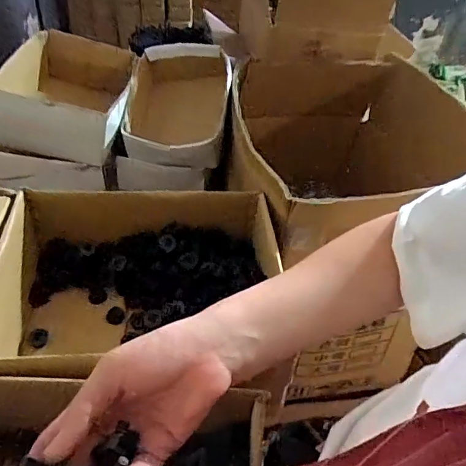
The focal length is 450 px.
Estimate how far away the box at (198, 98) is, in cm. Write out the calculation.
Endpoints: (176, 43), (176, 166)
True size: about 21.3 cm
Size in the image = 166 - 43 = 123 px
Depth = focal length * true size / size in the image = 450 * 21.3 / 123 = 77.9 cm
